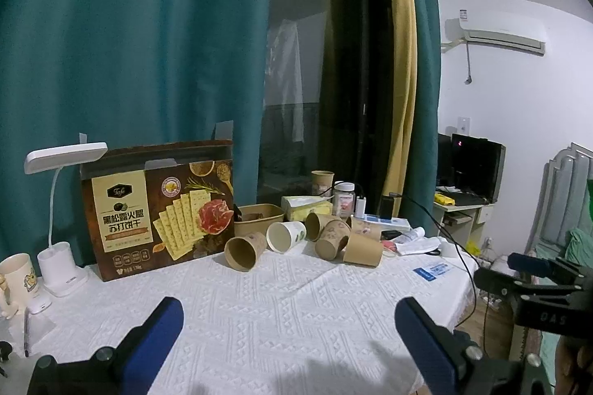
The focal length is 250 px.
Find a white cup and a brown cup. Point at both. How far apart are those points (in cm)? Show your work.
White cup: pixel (282, 235), depth ≈ 58.4 cm
Brown cup: pixel (244, 250), depth ≈ 53.3 cm
Difference across the image ≈ 8.7 cm
Depth difference = 58.4 − 53.3 = 5.1 cm
Total distance = √(difference across the image² + depth difference²) = √(8.7² + 5.1²) = 10.1 cm
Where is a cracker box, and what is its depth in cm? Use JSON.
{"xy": [157, 206], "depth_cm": 45.9}
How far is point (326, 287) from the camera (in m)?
0.47
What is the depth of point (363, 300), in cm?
43.3
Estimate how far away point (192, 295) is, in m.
0.42
